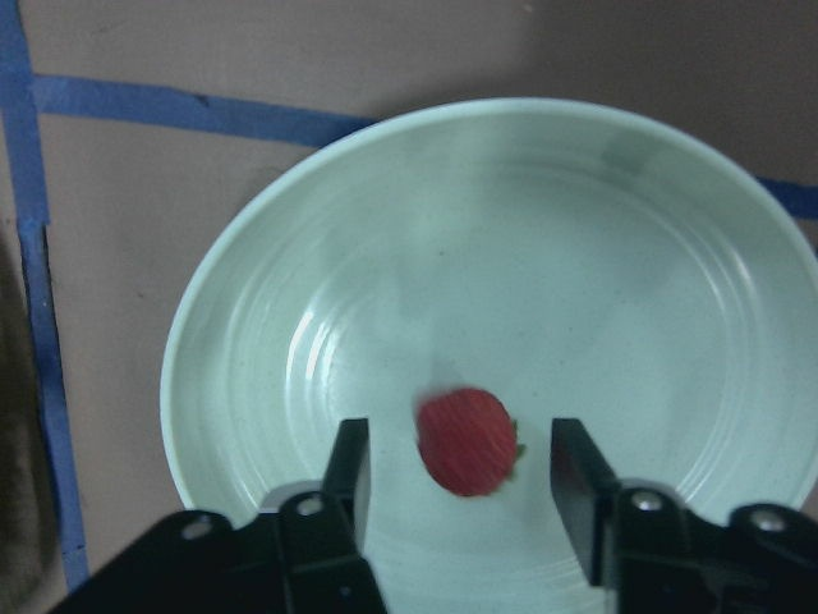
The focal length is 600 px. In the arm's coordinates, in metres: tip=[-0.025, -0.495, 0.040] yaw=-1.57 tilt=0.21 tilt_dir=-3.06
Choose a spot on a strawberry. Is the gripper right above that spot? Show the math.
Strawberry: at (467, 431)
Where the gripper would land: (455, 383)
Error right in the picture ≈ 0.004 m
Error up in the picture ≈ -0.017 m
Picture right, in the arm's axes = (cos(yaw), sin(yaw)) = (cos(-1.57), sin(-1.57)) = (0.001, -1.000)
Picture up, in the arm's axes = (-sin(yaw), cos(yaw)) = (1.000, 0.001)
Move = error right × picture right + error up × picture up = 0.004 × (0.001, -1.000) + (-0.017) × (1.000, 0.001) = (-0.017, -0.004) m
Target = tip + move = (-0.025, -0.495) + (-0.017, -0.004) = (-0.042, -0.499) m
Distance to move = √((-0.017)² + (-0.004)²) = 0.017 m
Lined up (within 0.02 m)? 0.017 < 0.02, so yes
